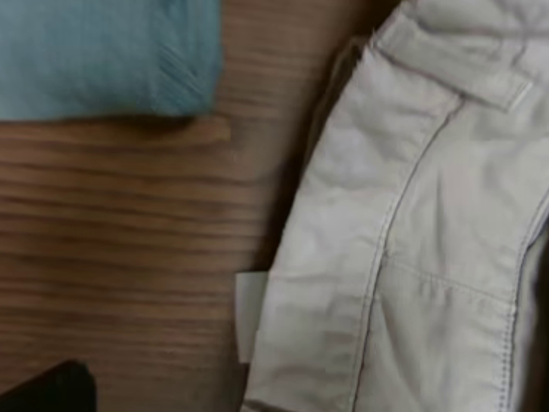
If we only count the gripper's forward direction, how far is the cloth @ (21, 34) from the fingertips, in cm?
Roughly 7.9 cm

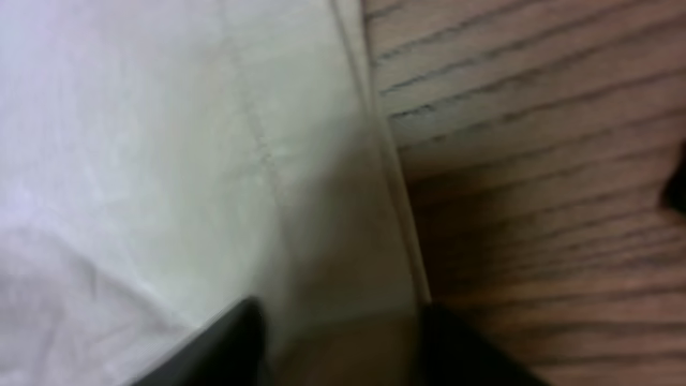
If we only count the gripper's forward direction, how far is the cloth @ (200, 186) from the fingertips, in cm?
Roughly 2.7 cm

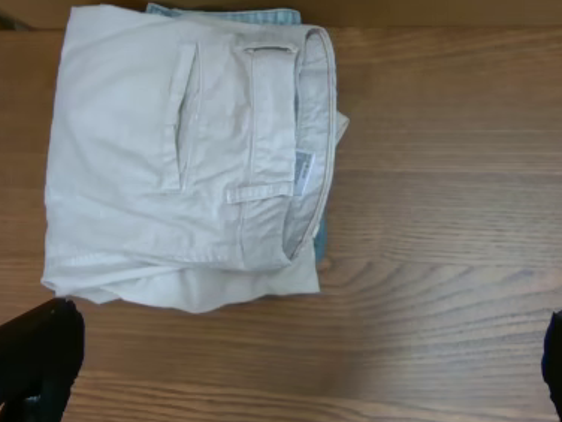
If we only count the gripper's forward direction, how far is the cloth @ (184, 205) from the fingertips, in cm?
Roughly 26.9 cm

